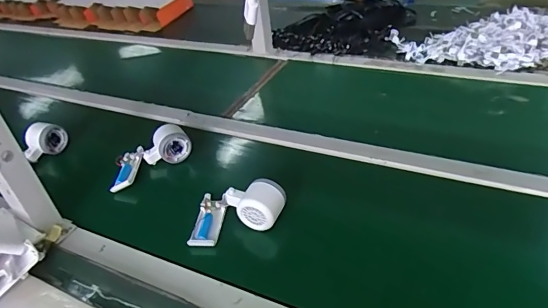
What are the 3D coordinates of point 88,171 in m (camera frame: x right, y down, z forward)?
(-0.378, 0.036, 0.849)

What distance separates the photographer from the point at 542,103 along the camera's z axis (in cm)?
77.9

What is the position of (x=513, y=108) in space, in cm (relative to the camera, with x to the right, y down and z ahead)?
(46.1, -8.7, 79.9)

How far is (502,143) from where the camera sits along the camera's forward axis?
32.41 inches

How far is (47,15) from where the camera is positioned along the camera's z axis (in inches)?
65.66

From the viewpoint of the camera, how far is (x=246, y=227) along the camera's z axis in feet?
2.01

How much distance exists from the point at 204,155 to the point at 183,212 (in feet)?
0.37

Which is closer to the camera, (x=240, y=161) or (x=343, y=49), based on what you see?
(x=240, y=161)

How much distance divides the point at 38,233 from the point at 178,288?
22.8 centimetres

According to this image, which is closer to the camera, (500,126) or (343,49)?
(500,126)

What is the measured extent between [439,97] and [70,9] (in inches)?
51.58

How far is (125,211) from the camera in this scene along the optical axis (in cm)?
70.0

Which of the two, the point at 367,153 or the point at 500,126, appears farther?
the point at 500,126

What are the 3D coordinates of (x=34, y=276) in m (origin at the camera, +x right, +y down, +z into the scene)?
(-0.320, 0.164, 0.556)

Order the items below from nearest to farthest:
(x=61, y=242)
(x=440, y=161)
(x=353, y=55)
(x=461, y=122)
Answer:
1. (x=61, y=242)
2. (x=440, y=161)
3. (x=461, y=122)
4. (x=353, y=55)

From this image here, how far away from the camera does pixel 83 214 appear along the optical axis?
72.7 centimetres

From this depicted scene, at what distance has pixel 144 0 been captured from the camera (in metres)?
1.52

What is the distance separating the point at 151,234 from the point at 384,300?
45.0cm

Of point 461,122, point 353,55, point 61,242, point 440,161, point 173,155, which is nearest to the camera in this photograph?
point 61,242

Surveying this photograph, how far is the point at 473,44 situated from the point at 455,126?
8.30 inches

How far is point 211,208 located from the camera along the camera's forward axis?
63.7 cm

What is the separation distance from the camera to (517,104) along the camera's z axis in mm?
795

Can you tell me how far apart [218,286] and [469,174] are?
0.42 meters
